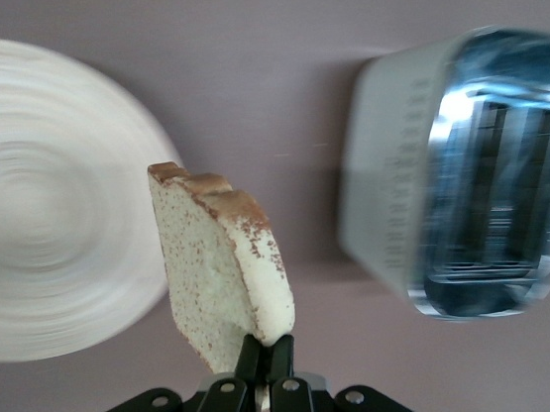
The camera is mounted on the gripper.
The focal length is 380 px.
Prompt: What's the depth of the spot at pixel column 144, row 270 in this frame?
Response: 415 millimetres

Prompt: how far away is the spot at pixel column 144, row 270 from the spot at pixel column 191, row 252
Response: 266 millimetres

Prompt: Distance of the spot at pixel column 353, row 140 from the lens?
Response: 437 millimetres

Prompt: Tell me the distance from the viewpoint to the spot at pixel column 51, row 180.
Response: 384 millimetres

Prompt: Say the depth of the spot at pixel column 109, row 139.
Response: 380 millimetres

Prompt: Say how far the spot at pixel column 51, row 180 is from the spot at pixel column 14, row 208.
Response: 44 millimetres

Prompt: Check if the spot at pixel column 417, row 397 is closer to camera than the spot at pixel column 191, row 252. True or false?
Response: False

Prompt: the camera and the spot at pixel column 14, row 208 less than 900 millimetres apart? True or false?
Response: True

